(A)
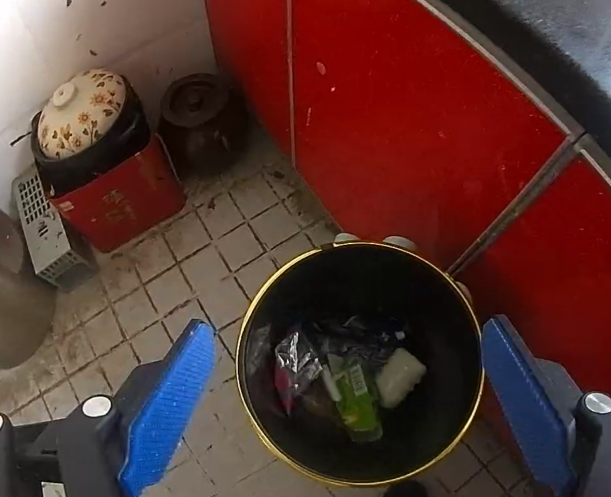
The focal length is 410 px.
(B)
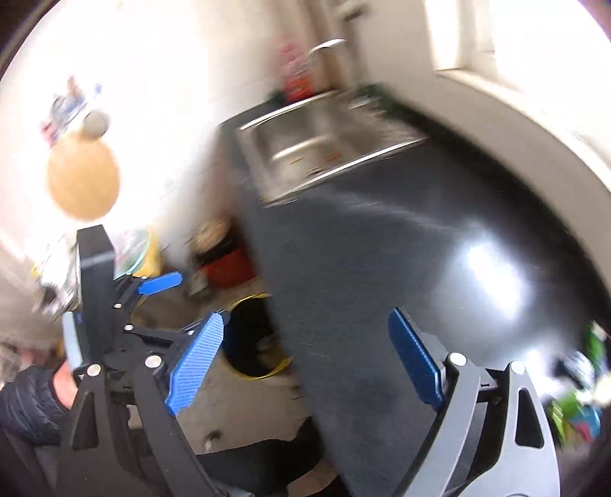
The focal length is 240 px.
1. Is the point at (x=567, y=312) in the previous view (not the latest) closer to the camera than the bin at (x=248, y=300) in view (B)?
yes
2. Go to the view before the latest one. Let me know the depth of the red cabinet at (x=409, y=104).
39.5 centimetres
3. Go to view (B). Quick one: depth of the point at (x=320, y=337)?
30.3 centimetres
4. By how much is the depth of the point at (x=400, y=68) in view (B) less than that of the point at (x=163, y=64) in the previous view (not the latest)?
45.0 centimetres
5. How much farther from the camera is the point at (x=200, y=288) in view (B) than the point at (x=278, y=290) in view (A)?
78.6 centimetres
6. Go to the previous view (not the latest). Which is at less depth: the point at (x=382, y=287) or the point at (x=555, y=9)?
the point at (x=555, y=9)
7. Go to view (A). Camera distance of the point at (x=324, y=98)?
57.0 centimetres
